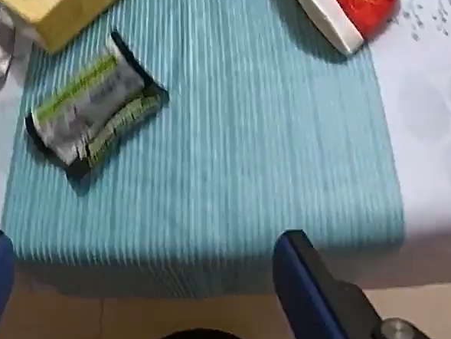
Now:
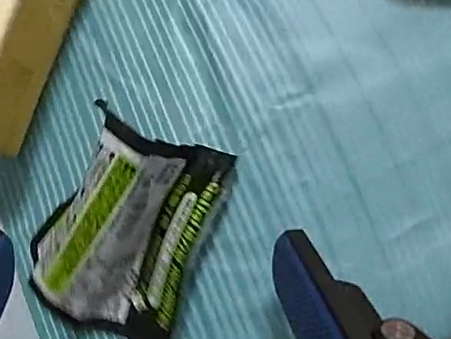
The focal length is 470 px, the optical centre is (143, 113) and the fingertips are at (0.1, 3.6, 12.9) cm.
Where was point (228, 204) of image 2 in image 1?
[156, 115]
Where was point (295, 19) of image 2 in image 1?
[237, 40]
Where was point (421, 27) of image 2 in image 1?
[310, 67]
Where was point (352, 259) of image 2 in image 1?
[213, 169]
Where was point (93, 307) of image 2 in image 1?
[56, 142]
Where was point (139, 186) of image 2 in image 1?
[114, 76]
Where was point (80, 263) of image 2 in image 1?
[63, 105]
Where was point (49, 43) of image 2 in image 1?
[100, 3]
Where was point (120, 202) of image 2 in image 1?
[102, 78]
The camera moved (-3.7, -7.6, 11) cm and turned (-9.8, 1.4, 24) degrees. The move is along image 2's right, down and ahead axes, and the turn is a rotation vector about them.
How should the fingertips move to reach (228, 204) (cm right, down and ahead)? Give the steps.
Match in image 1: (156, 115)
Lens distortion: small
Without the rotation = (156, 115) rotated by (9.8, -1.4, -24) degrees = (128, 33)
Shift in y = 33 − 204 = -171 px
Pixels from centre = 33 − 113 = -80 px
Depth = (focal length × move down − pixels from centre × move ahead) / shift = (470 × (-7.6) − (-80) × 11) / (-171) = (-3572 − (-880)) / (-171) = -2692 / (-171) = 15.7 cm
Right of the camera = (x − centre x) × depth / focal length = (228 − 143) × 15.7 / 470 = 2.8 cm
Down from the camera = (y − centre y) × depth / focal length = (204 − 113) × 15.7 / 470 = 3.0 cm
Offset = (right, down, depth) − fingertips = (2.8, 3.0, 15.7) − (0.1, 3.6, 12.9) = (2.7, -0.6, 2.8) cm
Would closing now pinch that exact spot? no
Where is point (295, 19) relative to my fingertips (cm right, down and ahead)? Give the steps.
Match in image 1: (237, 40)
Lens distortion: noticeable, but triangulation still works here
Without the rotation = (237, 40) rotated by (9.8, -1.4, -24) degrees = (173, -74)
Shift in x = 173 − 295 = -122 px
Pixels from centre = 173 − 143 = 30 px
Depth = (focal length × move right − pixels from centre × move ahead) / shift = (470 × (-3.7) − 30 × 11) / (-122) = (-1739 − 330) / (-122) = -2069 / (-122) = 17.0 cm
Right of the camera ≈ 5.8 cm
Down from the camera ≈ -3.6 cm
Offset = (right, down, depth) − fingertips = (5.8, -3.6, 17.0) − (0.1, 3.6, 12.9) = (5.7, -7.2, 4.1) cm
Would closing now pinch that exact spot? no
